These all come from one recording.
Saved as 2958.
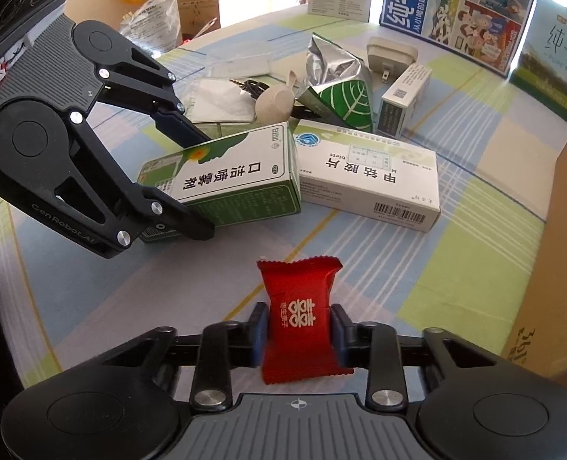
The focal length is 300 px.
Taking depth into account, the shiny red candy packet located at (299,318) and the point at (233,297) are 61 millimetres apart.
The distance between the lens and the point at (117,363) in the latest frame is 68 millimetres.
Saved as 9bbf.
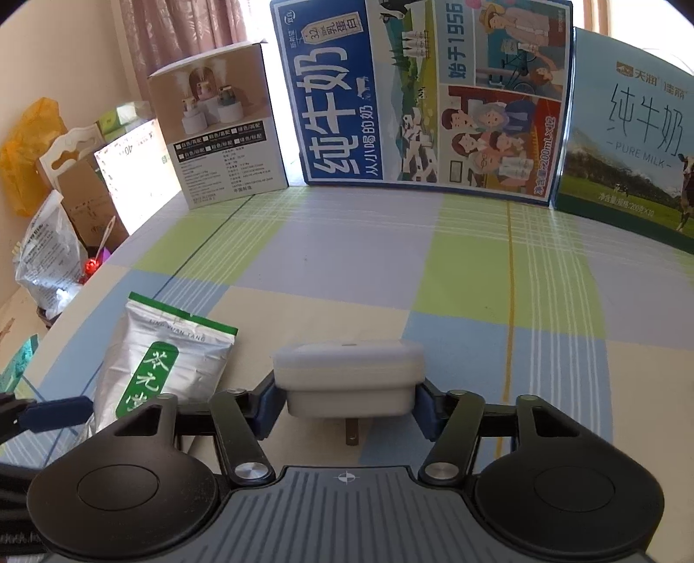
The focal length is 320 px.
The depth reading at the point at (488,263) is 241 millimetres.
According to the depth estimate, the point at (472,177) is 299 millimetres from the camera.
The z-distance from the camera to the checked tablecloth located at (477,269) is 237 millimetres.
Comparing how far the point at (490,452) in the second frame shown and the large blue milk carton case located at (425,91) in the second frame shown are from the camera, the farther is the large blue milk carton case located at (425,91) in the second frame shown.
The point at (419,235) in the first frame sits 204 millimetres from the camera.
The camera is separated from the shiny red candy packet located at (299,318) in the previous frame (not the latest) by 129 millimetres.
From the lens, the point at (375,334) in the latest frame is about 206 millimetres away.
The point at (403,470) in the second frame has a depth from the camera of 58 millimetres.
